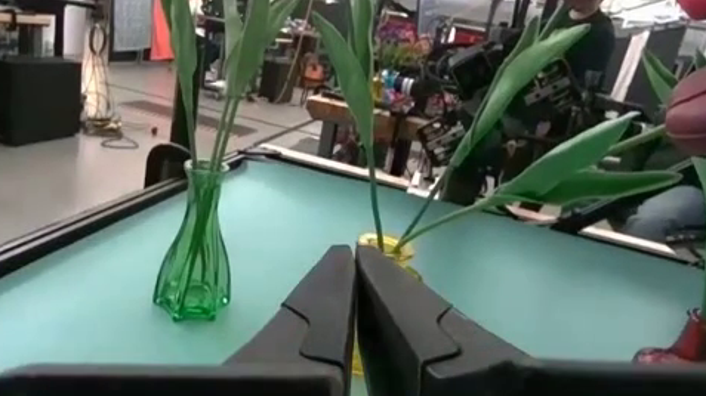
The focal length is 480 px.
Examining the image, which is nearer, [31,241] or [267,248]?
[31,241]

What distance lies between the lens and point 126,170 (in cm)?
309.4

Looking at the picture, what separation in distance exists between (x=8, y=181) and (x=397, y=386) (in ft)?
10.531

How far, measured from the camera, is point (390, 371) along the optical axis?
0.079 metres

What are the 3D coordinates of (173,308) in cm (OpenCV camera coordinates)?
(-15.1, 9.3, 39.4)

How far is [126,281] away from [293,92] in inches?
231.42

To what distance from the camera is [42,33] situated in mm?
3341

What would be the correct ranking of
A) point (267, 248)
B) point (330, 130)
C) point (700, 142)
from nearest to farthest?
point (700, 142), point (267, 248), point (330, 130)

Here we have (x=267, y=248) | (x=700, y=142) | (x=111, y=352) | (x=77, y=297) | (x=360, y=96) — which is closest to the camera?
(x=700, y=142)

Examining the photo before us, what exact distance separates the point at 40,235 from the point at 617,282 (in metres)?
0.680

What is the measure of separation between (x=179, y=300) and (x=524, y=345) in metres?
0.319

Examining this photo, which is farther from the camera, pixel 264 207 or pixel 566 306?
pixel 264 207

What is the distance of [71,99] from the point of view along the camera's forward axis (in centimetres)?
334.7

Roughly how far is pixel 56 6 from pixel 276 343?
4517 mm

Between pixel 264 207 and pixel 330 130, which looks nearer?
pixel 264 207

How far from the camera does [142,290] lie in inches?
16.54

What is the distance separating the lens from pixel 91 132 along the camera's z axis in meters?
3.695

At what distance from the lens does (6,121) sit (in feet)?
9.951

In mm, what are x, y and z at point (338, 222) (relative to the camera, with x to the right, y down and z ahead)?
(-22, 33, 658)

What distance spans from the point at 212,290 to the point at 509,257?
0.409m

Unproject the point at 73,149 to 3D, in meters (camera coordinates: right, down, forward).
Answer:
(-1.997, -0.342, 3.243)

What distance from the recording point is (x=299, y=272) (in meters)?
0.510

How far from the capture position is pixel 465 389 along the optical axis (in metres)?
0.053
